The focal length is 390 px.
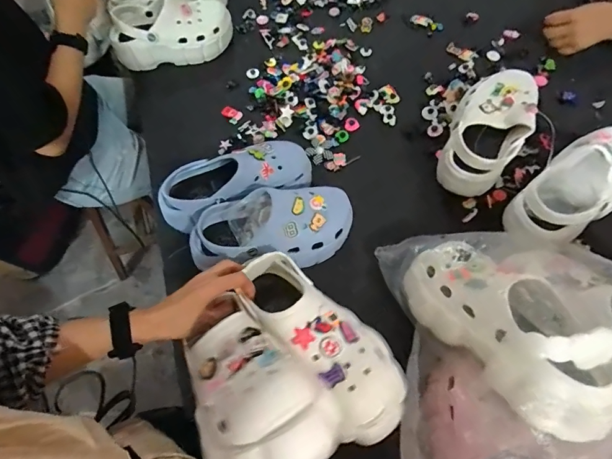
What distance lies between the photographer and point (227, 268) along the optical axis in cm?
50.8

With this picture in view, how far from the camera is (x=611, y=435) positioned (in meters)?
0.410

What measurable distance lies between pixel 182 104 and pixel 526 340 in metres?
0.813

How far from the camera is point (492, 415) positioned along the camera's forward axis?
0.435m

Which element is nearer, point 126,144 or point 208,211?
point 208,211

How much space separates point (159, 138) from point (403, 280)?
0.708m

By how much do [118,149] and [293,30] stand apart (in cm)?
48.7

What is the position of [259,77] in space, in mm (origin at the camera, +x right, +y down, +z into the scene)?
(-96, -309, 796)

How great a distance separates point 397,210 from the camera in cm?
68.0

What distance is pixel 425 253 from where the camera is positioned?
57.3cm

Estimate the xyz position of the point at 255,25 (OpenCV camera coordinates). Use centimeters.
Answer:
(-11.4, -45.1, 86.3)

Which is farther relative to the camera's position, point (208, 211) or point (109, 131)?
point (109, 131)

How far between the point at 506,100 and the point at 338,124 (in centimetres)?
27.6

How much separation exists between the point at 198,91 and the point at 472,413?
2.597 feet

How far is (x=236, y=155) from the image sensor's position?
606mm

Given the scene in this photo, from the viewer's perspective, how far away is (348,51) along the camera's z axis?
0.835 m

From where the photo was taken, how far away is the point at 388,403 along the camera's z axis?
1.398 ft

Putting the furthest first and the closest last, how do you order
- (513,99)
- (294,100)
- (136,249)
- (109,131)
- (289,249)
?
(136,249), (109,131), (294,100), (513,99), (289,249)

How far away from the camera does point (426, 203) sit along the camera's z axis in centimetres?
68.0

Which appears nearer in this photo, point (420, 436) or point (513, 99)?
point (420, 436)

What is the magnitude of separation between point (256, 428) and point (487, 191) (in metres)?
0.548

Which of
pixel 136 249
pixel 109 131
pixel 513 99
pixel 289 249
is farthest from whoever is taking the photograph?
pixel 136 249

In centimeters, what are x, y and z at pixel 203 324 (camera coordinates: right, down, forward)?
(-12.7, 11.6, 47.4)
